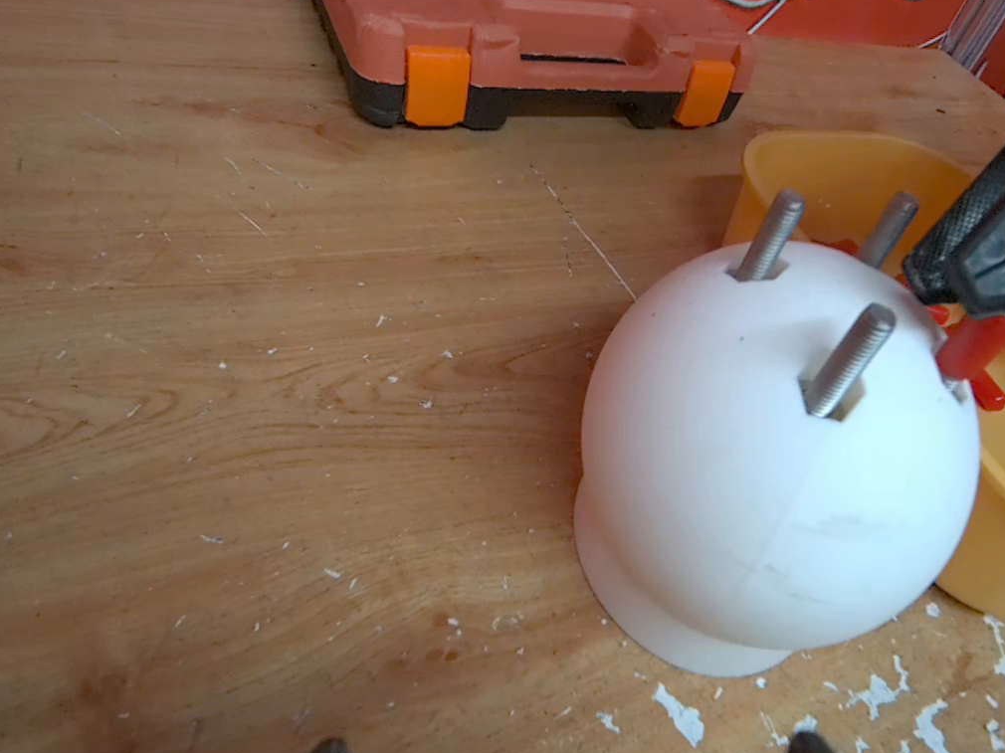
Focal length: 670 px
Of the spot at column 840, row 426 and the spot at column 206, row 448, the spot at column 840, row 426 is higher.
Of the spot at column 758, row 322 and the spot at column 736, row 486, the spot at column 758, row 322 is higher.
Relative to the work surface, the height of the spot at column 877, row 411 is 0.110 m.
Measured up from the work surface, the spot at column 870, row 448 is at 0.105 m.
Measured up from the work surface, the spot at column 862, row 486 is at 0.099 m.
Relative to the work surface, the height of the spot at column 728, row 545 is 0.078 m.
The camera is 0.210 m above the work surface.
